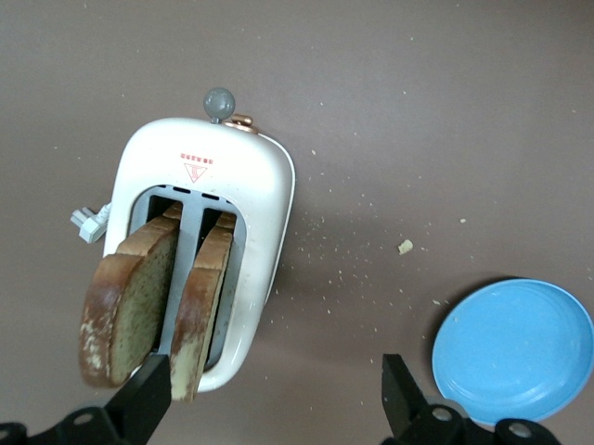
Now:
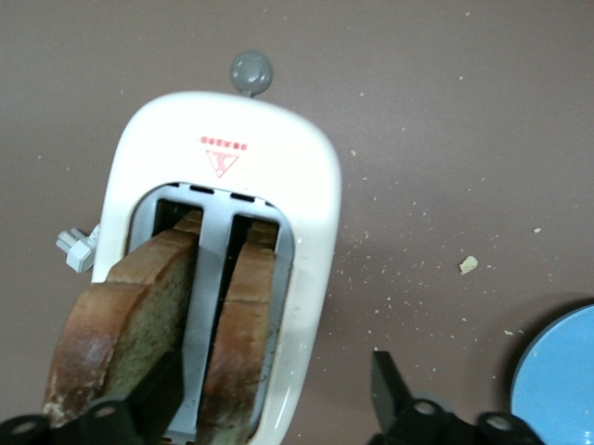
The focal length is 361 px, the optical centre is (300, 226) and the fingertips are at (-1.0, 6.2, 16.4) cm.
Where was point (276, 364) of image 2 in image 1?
[232, 313]
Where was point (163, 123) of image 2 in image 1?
[154, 143]
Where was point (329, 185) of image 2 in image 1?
[273, 190]
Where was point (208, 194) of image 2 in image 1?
[186, 193]
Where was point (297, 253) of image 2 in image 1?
[248, 237]
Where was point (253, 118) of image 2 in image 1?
[219, 140]
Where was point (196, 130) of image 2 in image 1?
[176, 148]
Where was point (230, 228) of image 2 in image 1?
[202, 217]
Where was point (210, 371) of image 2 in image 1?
[179, 310]
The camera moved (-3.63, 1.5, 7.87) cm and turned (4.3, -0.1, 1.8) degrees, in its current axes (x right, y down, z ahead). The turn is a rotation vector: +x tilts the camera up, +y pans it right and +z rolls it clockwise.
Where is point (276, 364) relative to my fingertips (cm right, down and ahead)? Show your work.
Same point in image 1: (232, 313)
Lens distortion: small
With the camera's turn undone = (232, 313) rotated by (-4.3, 0.1, -1.8) degrees = (234, 344)
Parallax in x = 234 − 276 = -42 px
Pixels from centre = 234 − 300 = -66 px
Depth = (focal length × move right − pixels from centre × move ahead) ÷ parallax = (361 × (-3.63) − (-66) × 7.87) ÷ (-42) = (-1310.43 − (-519.42)) ÷ (-42) = -791.01 ÷ (-42) = 18.8 cm
Right of the camera = (x − centre x) × depth ÷ focal length = (276 − 300) × 18.8 ÷ 361 = -1.2 cm
Down from the camera = (y − centre y) × depth ÷ focal length = (364 − 226) × 18.8 ÷ 361 = 7.2 cm
Offset = (right, down, depth) − fingertips = (-1.2, 7.2, 18.8) − (-1.0, 6.2, 16.4) = (-0.2, 1.0, 2.4) cm
Between the fingers? no
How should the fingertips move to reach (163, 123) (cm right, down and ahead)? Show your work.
Same point in image 1: (154, 143)
Lens distortion: small
With the camera's turn undone = (154, 143) rotated by (-4.3, 0.1, -1.8) degrees = (155, 176)
Parallax in y = 176 − 123 = 53 px
Pixels from centre = 176 − 226 = -50 px
Depth = (focal length × move down − pixels from centre × move ahead) ÷ parallax = (361 × 1.5 − (-50) × 7.87) ÷ 53 = (541.5 − (-393.5)) ÷ 53 = 935 ÷ 53 = 17.6 cm
Right of the camera = (x − centre x) × depth ÷ focal length = (163 − 300) × 17.6 ÷ 361 = -6.7 cm
Down from the camera = (y − centre y) × depth ÷ focal length = (123 − 226) × 17.6 ÷ 361 = -5.0 cm
Offset = (right, down, depth) − fingertips = (-6.7, -5.0, 17.6) − (-1.0, 6.2, 16.4) = (-5.7, -11.2, 1.2) cm
Between the fingers? no
